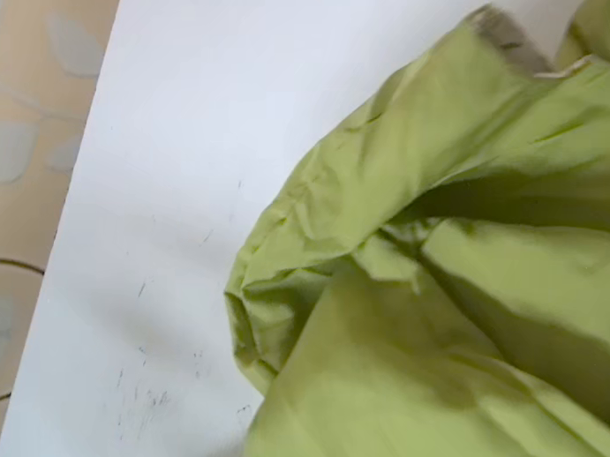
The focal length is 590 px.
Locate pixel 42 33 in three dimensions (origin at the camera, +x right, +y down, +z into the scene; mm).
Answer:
(-258, -185, 625)

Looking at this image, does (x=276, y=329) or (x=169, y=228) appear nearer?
(x=276, y=329)

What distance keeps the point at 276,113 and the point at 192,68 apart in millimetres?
113

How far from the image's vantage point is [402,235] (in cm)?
27.2

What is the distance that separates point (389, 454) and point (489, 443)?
0.039m

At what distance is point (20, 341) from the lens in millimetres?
681

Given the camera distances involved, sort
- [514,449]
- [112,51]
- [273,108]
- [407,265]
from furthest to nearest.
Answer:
[112,51], [273,108], [407,265], [514,449]

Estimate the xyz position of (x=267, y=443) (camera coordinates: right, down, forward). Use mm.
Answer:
(-14, 86, 259)

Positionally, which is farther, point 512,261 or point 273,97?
point 273,97

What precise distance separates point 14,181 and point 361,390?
0.521 meters

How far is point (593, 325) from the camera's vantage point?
212mm

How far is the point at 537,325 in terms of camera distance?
0.231m

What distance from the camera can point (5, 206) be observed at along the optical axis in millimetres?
638

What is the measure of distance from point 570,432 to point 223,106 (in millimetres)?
361

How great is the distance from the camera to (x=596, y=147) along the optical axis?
0.243 meters

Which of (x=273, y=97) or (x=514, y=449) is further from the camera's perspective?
(x=273, y=97)

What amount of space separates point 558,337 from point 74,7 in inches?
23.31

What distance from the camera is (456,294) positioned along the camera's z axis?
0.838 feet

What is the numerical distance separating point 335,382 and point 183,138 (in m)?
0.313

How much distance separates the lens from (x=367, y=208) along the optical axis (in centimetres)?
26.3

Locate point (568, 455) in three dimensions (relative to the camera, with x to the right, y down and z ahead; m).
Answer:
(0.087, 0.069, 0.186)

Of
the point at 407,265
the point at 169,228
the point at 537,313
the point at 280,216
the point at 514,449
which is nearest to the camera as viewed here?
the point at 514,449

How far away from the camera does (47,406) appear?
0.565m
